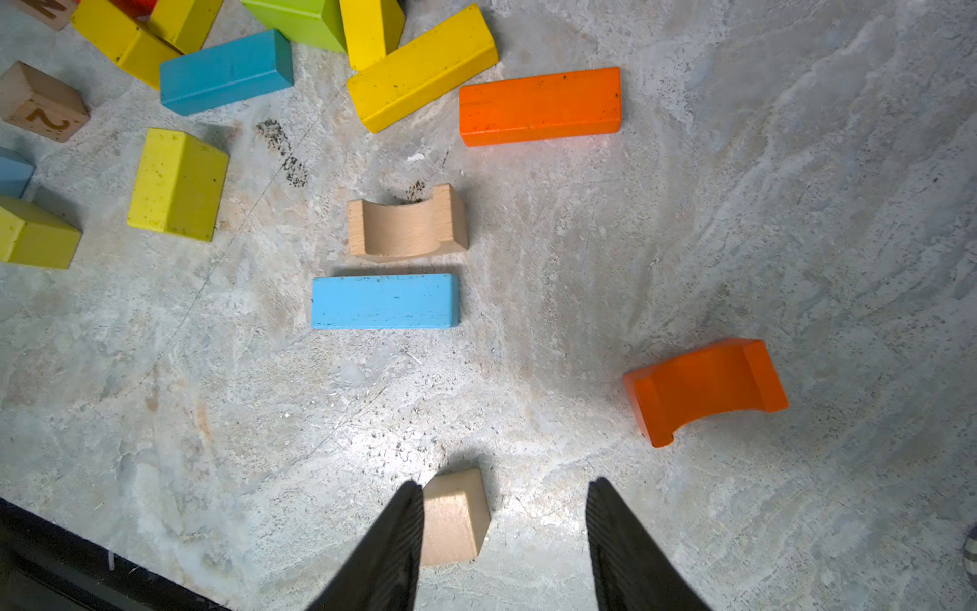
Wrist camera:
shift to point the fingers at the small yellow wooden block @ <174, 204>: 196 mm left, 45 mm up
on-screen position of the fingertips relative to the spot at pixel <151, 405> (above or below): below
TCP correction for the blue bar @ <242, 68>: 167 mm left, 116 mm up
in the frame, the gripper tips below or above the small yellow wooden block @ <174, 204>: below
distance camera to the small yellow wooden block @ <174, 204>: 208 mm
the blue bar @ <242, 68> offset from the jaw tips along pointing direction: 200 mm
